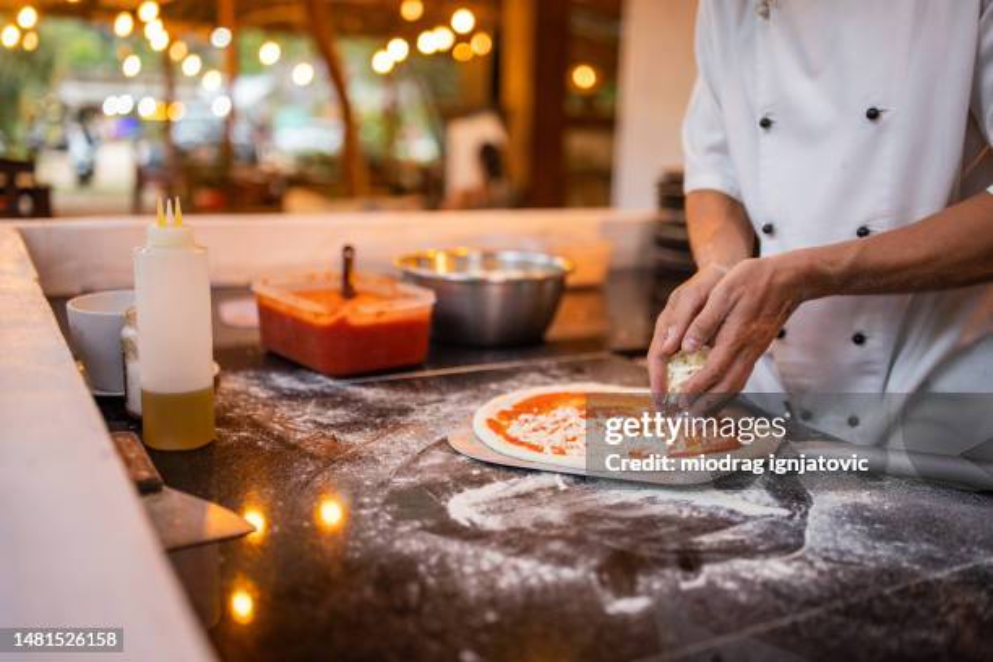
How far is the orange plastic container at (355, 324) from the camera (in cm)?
182.5
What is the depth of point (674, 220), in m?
3.09
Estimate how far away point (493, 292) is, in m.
2.07
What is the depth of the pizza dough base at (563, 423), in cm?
142.6
